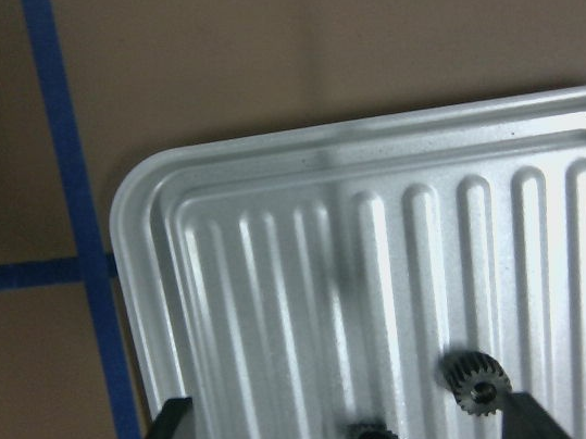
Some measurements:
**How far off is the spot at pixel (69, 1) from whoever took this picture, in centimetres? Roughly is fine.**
17cm

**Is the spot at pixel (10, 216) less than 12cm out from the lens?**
no

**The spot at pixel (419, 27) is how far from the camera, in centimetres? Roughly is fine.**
17cm

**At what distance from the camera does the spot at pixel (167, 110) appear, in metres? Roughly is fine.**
0.18m

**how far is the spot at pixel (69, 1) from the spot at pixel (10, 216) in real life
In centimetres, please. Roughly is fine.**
8cm

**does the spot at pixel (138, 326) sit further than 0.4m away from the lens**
no

